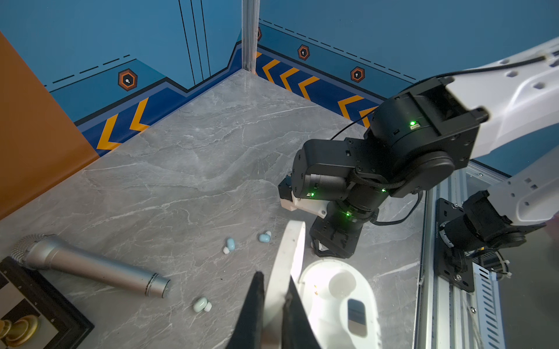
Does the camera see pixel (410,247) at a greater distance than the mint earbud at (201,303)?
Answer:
Yes.
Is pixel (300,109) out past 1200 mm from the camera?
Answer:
No.
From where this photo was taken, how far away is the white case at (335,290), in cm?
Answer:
10.7 cm.
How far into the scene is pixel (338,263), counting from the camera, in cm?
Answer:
12.0 cm.
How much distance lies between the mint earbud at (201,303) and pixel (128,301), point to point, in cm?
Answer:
11.4 cm.
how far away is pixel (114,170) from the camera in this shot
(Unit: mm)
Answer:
437 mm.
